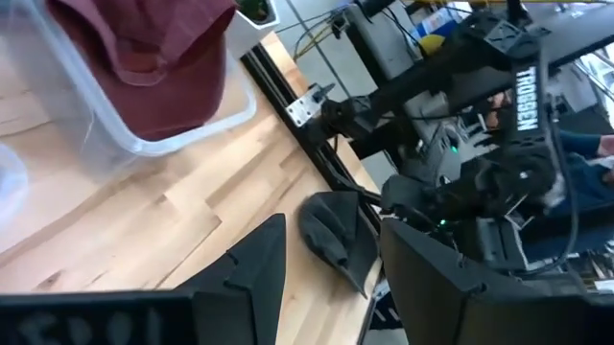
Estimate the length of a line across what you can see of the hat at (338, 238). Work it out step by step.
Actual size ~ 23.9 cm
Edges: (319, 193), (364, 295)
Apparent size = sqrt((364 - 319)**2 + (295 - 193)**2) = 111 px
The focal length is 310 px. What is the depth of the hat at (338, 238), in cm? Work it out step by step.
Distance from the camera = focal length * actual size / apparent size = 310 * 23.9 / 111 = 66.7 cm
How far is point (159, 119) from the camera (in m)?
0.372
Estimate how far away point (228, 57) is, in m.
0.403
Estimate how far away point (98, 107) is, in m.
0.265
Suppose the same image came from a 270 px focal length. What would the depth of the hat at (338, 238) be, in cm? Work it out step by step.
Distance from the camera = focal length * actual size / apparent size = 270 * 23.9 / 111 = 58.1 cm
